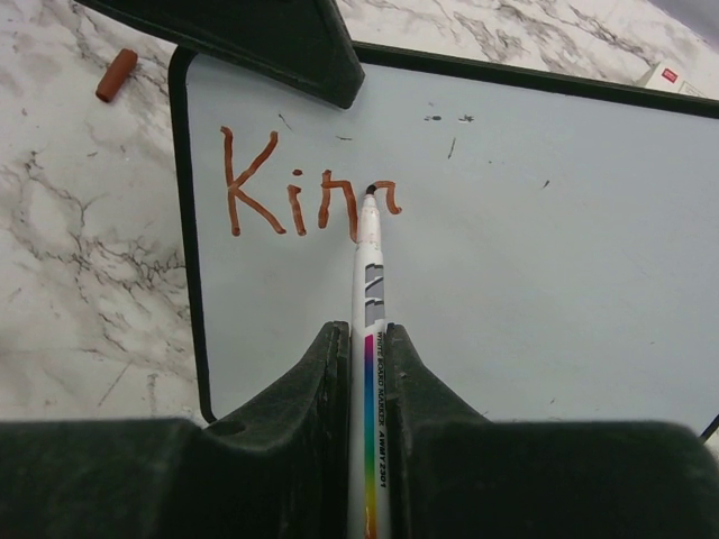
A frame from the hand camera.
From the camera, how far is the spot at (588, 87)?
Roughly 165 millimetres from the viewpoint.
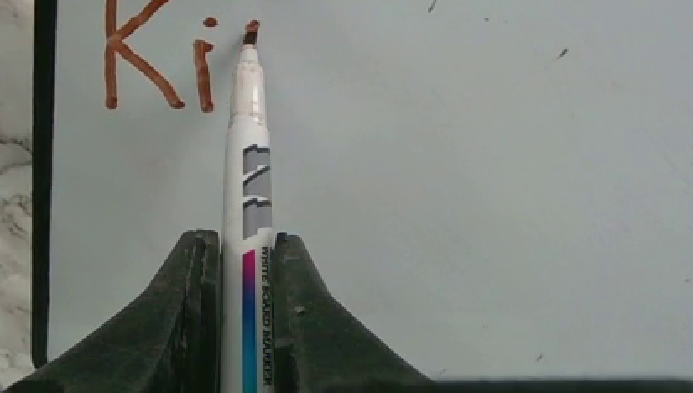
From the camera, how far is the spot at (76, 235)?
Roughly 226 millimetres from the viewpoint.
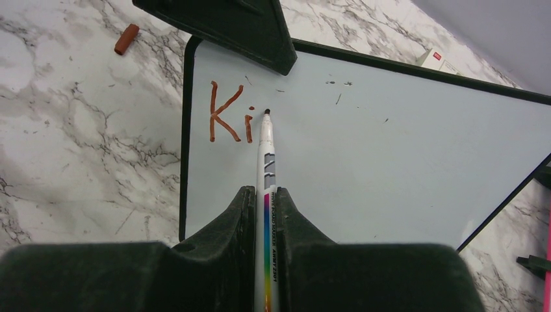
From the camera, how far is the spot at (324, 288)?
Roughly 31 millimetres from the viewpoint.
